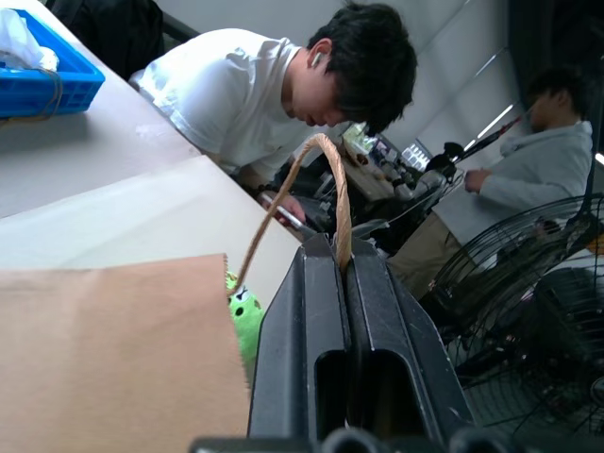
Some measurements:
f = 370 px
<question>Estimate the camera's range to the spot at <189, 98>. A rough figure will do.</question>
<answer>The camera is 74 cm from the spot at <189, 98>.</answer>
<question>closer to camera: the spot at <358, 340> or the spot at <571, 400>?</question>
<answer>Going with the spot at <358, 340>.</answer>
<question>I want the one farther from the camera, the spot at <576, 332> or the spot at <160, 226>.</question>
<answer>The spot at <576, 332>, it's more distant.</answer>
<question>What distance is the spot at <231, 184> from the camera at? A rough figure will do.</question>
<answer>It's roughly 68 cm from the lens.</answer>
<question>Straight-line distance, the spot at <576, 332> to the spot at <160, 226>? A rough figure will do.</question>
<answer>I'd say 63 cm.</answer>
<question>Any idea how far the spot at <231, 184> is from the spot at <358, 340>? A rough figure will do.</question>
<answer>~64 cm</answer>
<question>what depth is the spot at <287, 97> at
A rough figure will do.</question>
<answer>Looks like 85 cm.</answer>
